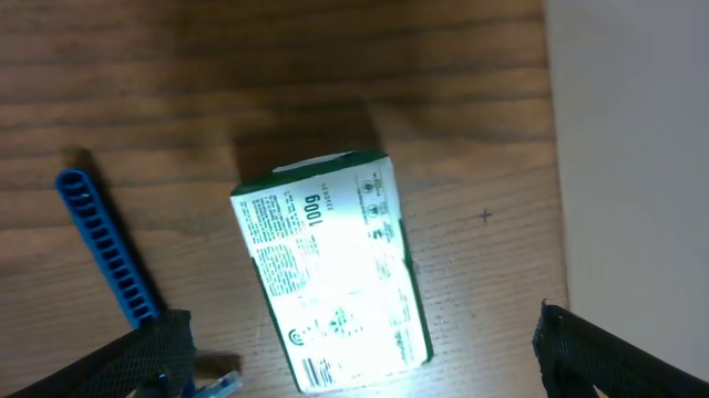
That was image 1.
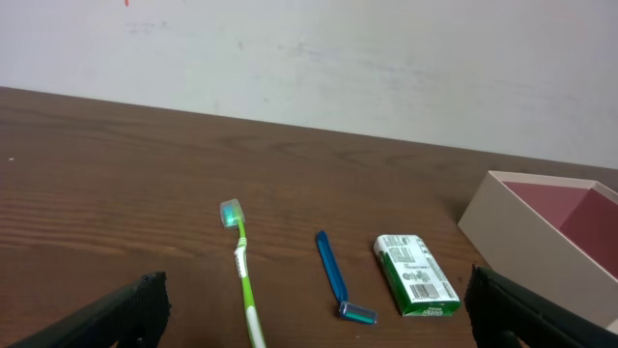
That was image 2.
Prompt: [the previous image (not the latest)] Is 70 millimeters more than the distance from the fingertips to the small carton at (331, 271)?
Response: Yes

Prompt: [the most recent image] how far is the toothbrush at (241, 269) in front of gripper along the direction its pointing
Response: The toothbrush at (241, 269): 153 millimeters.

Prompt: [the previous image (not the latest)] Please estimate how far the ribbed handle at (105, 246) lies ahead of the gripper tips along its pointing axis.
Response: The ribbed handle at (105, 246) is 46 millimeters ahead.

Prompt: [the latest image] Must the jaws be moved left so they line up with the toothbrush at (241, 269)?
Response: Yes

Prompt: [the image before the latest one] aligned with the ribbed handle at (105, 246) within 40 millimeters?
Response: No

